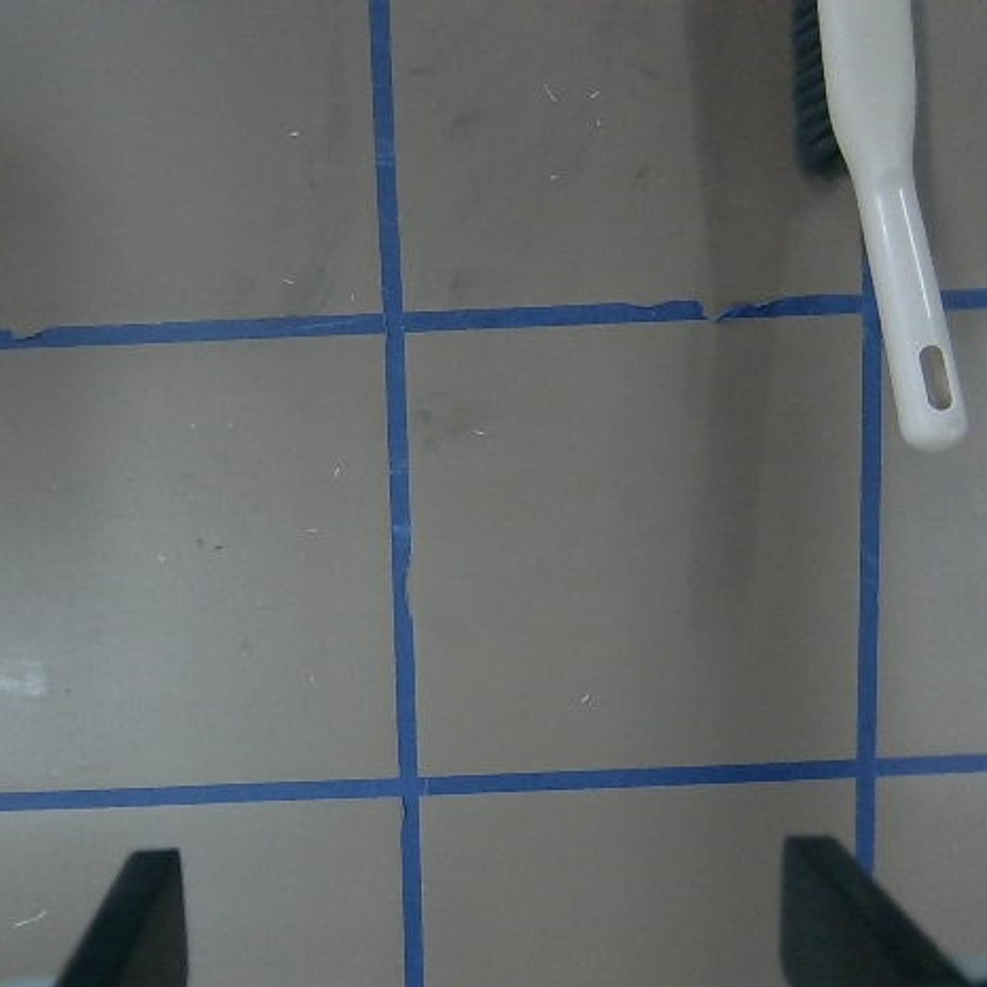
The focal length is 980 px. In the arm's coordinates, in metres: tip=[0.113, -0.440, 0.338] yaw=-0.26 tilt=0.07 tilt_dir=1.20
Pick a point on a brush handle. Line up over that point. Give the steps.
Brush handle: at (928, 392)
Spot straight below the gripper: (427, 600)
Error right in the picture ≈ 0.209 m
Error up in the picture ≈ 0.094 m
Picture right, in the arm's axes = (cos(yaw), sin(yaw)) = (cos(-0.26), sin(-0.26)) = (0.966, -0.257)
Picture up, in the arm's axes = (-sin(yaw), cos(yaw)) = (0.257, 0.966)
Move = error right · picture right + error up · picture up = 0.209 · (0.966, -0.257) + 0.094 · (0.257, 0.966) = (0.226, 0.037) m
Goal = tip + move = (0.113, -0.440) + (0.226, 0.037) = (0.339, -0.403) m
Distance to move = √(0.226² + 0.037²) = 0.229 m
Lined up already (within 0.02 m)? 0.229 ≥ 0.02, so no
